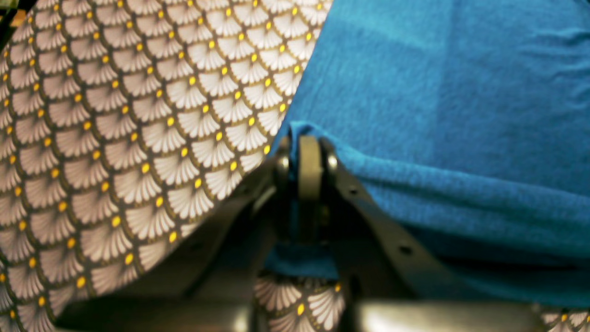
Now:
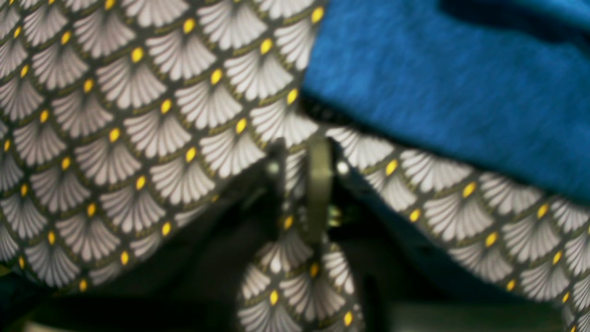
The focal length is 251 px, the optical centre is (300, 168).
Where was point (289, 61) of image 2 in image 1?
hidden
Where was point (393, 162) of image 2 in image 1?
[302, 306]
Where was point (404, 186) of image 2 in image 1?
[309, 328]
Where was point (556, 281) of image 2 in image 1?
out of view
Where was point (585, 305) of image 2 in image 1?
out of view
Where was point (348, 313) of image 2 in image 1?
out of view
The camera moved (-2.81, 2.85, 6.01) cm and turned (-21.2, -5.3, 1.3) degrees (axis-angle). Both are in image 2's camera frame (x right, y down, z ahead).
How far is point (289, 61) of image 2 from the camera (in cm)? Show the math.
In image 1: hidden, so can't triangulate
Depth: about 12.4 cm
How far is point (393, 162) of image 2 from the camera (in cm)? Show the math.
In image 1: (302, 306)
Lens distortion: small
Without the rotation = (302, 306) rotated by (21.2, 5.3, -1.3) degrees = (326, 202)
Shift in x = 326 - 393 = -67 px
Pixels from centre = 326 - 300 = 26 px
Depth = (focal length * move right - pixels from centre * move ahead) / shift = (251 * (-2.81) - 26 * 6.01) / (-67) = (-705.31 - 156.26) / (-67) = -861.57 / (-67) = 12.9 cm
